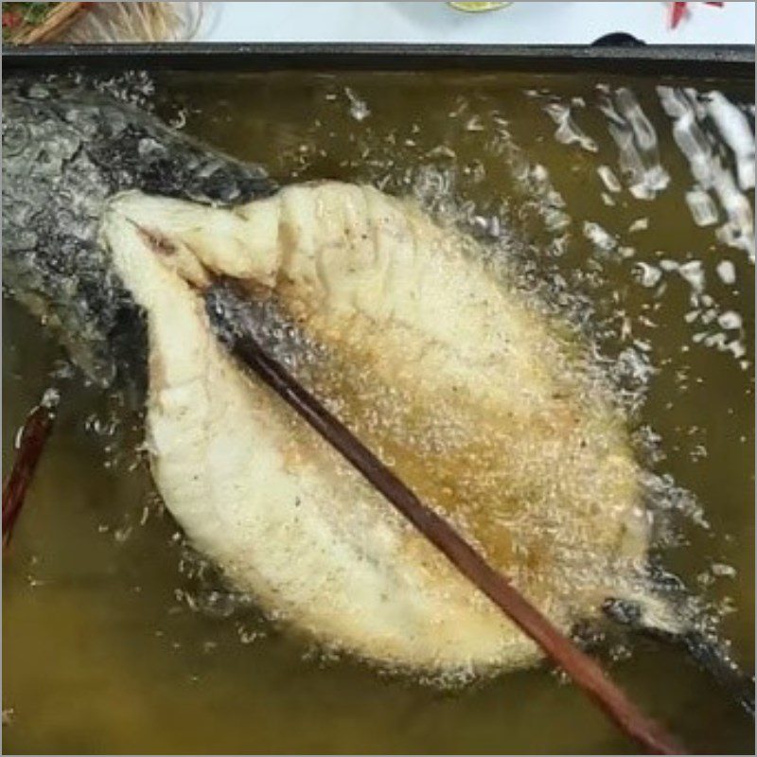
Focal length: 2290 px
Prompt: Let's figure out how wide the fish fillet is. No need to be exact. Tell me briefly.
Response: It measures about 153 mm.

Prompt: What's the overall length of the fish fillet? No need to be exact. Tell me briefly.
Response: 240 mm or so.

Prompt: Looking at this photo, what's the depth of the fish fillet? No need to be exact. Tell me briefly.
Response: 877 mm, roughly.

